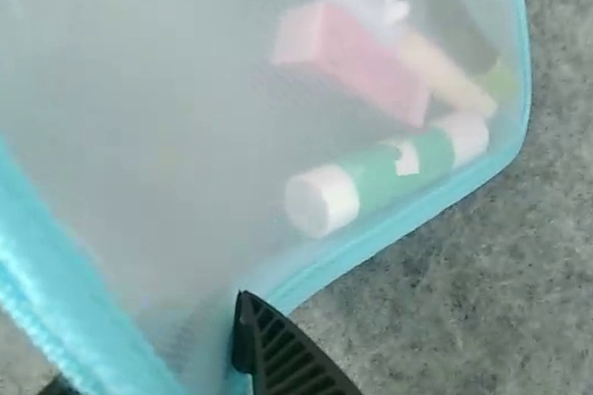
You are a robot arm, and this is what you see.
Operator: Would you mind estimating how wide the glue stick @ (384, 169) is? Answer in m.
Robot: Somewhere near 0.020 m.
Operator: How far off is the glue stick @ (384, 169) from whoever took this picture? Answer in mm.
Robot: About 176 mm.
